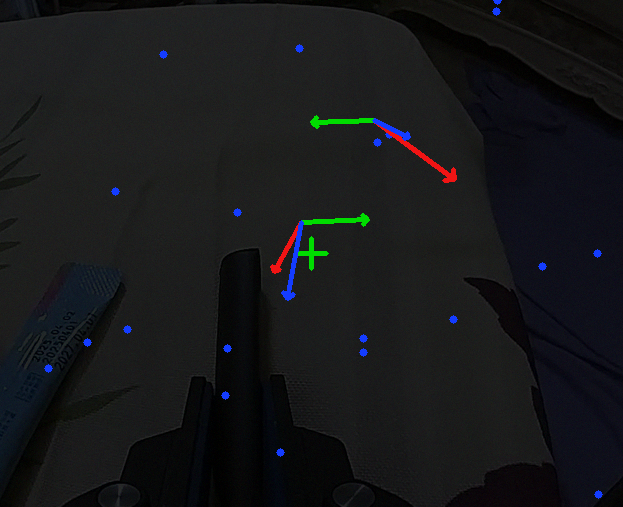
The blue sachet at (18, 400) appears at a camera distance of 108 mm.
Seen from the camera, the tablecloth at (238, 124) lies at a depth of 194 mm.
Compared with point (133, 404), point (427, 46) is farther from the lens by 1393 mm.
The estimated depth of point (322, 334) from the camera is 137 mm.
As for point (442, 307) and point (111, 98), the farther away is point (111, 98).
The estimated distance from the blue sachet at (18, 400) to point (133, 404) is 28 mm.
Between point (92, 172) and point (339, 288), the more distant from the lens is point (92, 172).
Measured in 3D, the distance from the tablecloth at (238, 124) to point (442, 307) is 102 mm.
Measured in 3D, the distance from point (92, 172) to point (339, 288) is 97 mm.
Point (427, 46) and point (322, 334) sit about 1563 mm from each other.
